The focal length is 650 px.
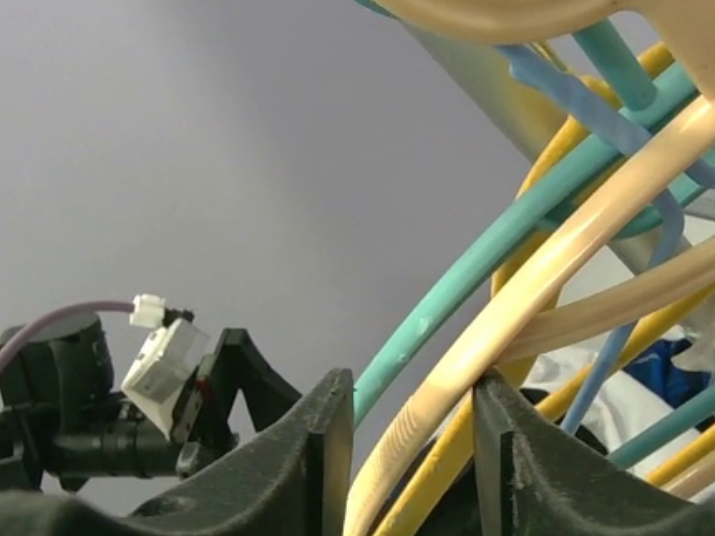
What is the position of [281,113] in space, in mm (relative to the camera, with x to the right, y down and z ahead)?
(-87, -179, 784)

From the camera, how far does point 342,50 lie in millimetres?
787

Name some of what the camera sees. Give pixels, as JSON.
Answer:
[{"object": "tan hanger", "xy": [606, 233]}]

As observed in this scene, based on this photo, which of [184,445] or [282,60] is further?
[282,60]

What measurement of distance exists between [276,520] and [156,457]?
43.5cm

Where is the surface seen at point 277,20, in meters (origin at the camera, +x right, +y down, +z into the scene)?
(-0.088, -0.277, 0.759)

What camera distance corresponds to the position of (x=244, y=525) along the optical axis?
61 millimetres

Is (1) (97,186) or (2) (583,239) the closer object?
(2) (583,239)

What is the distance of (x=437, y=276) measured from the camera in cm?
89.3

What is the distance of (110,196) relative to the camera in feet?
2.466

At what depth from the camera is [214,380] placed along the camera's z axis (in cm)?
48.5

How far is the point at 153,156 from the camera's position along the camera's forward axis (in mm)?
755

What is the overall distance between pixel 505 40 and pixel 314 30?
2.314 ft

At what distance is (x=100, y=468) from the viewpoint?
47.6 centimetres

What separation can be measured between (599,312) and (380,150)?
70.9 cm

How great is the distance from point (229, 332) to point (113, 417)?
0.336 feet

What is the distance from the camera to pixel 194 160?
768mm

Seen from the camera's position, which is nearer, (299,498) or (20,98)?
(299,498)
